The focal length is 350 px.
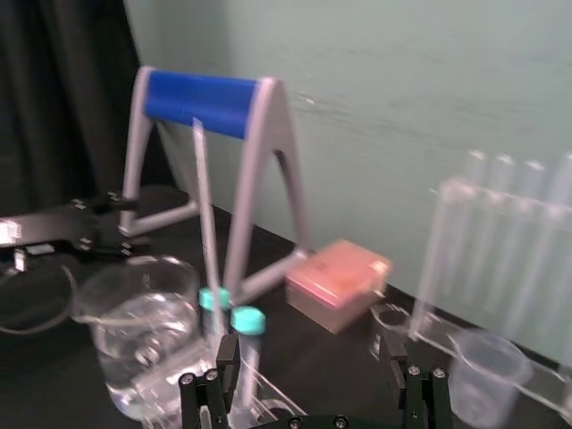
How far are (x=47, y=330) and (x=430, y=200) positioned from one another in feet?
2.160

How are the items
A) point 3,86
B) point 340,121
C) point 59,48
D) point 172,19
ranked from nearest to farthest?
1. point 340,121
2. point 59,48
3. point 3,86
4. point 172,19

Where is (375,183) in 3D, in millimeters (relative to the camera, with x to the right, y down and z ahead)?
(190, -80, 775)

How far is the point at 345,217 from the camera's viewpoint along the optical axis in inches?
34.08

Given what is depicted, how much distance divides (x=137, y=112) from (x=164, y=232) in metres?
0.213

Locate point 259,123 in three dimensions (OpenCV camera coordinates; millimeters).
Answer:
(-33, -106, 389)

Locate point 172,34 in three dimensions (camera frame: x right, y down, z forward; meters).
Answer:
(-0.374, -0.591, 1.111)

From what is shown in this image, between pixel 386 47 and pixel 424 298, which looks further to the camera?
pixel 386 47

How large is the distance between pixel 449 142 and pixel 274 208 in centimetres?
53.7

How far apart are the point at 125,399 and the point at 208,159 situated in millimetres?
973

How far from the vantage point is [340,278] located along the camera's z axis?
0.428 metres

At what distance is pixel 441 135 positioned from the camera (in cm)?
64.4

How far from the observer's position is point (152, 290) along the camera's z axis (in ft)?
1.126

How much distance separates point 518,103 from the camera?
0.546 m

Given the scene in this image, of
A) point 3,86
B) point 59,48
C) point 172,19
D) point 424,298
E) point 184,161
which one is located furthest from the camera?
point 172,19

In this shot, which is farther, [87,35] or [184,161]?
[87,35]

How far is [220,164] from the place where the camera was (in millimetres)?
1159

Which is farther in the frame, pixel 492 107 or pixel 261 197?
pixel 261 197

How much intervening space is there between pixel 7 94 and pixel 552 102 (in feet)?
4.025

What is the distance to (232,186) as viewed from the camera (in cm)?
115.2

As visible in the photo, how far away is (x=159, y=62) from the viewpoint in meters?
1.207

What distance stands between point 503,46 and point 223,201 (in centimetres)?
90.1

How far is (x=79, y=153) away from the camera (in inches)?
39.61
